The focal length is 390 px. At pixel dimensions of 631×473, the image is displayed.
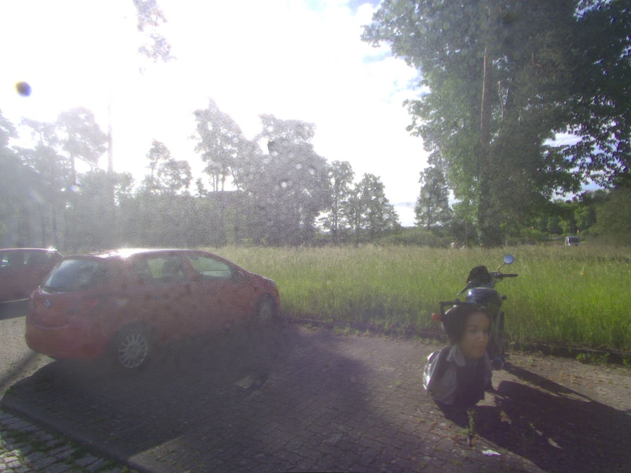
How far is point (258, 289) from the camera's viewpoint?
6.64m

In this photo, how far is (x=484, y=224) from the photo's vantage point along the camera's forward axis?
2321cm

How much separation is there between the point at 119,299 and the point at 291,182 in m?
57.0

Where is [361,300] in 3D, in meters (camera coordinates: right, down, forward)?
(0.86, 1.17, 7.30)

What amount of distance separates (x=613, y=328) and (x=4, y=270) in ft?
42.2

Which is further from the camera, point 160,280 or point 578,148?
point 578,148

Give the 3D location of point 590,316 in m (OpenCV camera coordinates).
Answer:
(3.88, 1.09, 5.43)

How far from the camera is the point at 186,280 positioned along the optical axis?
18.4ft

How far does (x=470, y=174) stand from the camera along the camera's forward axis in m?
25.1

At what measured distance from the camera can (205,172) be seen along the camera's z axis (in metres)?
56.3

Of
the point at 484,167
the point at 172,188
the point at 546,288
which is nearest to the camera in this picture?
the point at 546,288

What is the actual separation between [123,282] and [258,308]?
242 cm

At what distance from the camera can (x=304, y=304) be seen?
7.61 meters

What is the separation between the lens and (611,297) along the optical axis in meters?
5.55

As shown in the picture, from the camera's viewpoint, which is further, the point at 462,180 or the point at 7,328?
the point at 462,180

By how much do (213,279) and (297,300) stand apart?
2092 millimetres

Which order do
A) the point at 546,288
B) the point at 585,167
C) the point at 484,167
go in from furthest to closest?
the point at 585,167, the point at 484,167, the point at 546,288

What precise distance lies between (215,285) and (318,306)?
2347 mm

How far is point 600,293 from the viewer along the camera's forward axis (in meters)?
6.05

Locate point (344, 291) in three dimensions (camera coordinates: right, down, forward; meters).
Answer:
(0.58, 1.04, 7.63)

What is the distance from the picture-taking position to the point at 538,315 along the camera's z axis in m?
5.62

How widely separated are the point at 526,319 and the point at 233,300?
450 centimetres

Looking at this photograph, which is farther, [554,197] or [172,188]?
[172,188]
